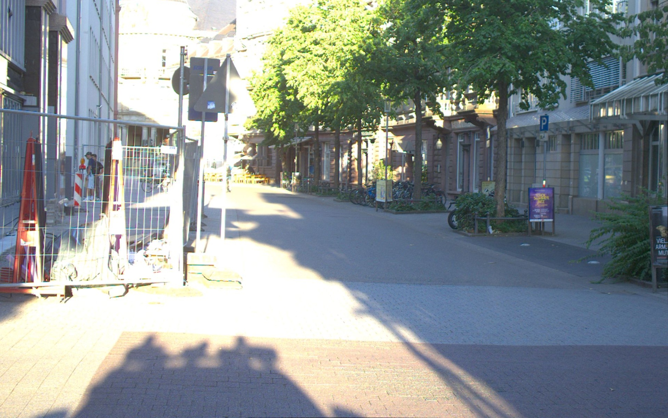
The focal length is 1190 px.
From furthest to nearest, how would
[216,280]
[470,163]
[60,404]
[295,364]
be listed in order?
[470,163]
[216,280]
[295,364]
[60,404]

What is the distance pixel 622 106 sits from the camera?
1337 inches

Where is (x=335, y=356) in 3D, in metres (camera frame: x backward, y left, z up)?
(-10.15, -0.03, -1.28)

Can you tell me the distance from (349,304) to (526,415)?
6.50 metres

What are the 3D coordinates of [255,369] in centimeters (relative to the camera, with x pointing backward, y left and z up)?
(-921, 59, -126)

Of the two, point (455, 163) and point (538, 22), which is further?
point (455, 163)

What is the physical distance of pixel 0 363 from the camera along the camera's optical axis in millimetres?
9092

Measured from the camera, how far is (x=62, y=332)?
10780 millimetres

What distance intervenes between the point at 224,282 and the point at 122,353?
5.36 metres

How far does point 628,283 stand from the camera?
738 inches

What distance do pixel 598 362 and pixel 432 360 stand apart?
150cm

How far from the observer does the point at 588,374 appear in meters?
9.60

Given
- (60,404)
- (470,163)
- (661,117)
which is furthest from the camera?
(470,163)

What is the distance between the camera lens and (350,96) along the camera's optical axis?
2256 inches

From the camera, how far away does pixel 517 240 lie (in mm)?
29551

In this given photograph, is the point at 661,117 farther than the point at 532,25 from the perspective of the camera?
Yes

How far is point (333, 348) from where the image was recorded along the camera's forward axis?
1070cm

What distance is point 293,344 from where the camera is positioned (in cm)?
1071

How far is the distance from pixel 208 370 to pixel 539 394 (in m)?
2.52

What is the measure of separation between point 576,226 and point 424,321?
23011 millimetres

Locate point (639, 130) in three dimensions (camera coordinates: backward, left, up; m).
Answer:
(-36.95, -9.53, 2.30)

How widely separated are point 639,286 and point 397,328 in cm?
740

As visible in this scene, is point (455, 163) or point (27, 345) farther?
point (455, 163)
